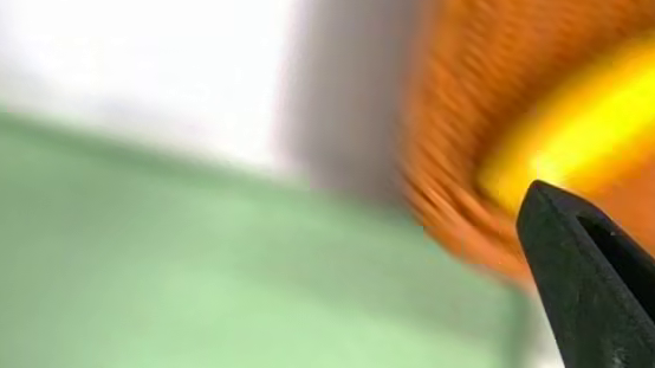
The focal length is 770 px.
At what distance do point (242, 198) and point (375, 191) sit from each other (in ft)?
0.190

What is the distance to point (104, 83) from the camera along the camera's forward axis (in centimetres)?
32.7

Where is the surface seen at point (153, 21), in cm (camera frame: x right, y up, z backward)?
(-7.9, 7.3, -34.4)

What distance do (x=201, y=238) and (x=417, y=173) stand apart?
10.4 cm

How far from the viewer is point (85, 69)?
32.7cm

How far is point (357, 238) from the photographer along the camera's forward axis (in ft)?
1.093

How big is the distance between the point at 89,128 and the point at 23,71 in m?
0.041

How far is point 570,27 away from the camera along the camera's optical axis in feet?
1.246

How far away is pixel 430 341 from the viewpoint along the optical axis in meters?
0.330

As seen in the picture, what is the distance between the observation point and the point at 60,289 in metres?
0.293

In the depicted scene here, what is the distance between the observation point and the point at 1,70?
1.033 ft

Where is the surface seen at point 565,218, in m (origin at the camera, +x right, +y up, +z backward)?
(0.032, -0.005, -0.116)

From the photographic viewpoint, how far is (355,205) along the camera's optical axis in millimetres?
337

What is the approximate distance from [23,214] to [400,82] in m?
0.179

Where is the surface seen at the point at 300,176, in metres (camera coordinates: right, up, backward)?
(-0.013, 0.003, -0.336)

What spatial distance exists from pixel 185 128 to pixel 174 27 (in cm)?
5.0

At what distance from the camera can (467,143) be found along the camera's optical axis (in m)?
0.348

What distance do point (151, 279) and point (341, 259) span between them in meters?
0.080
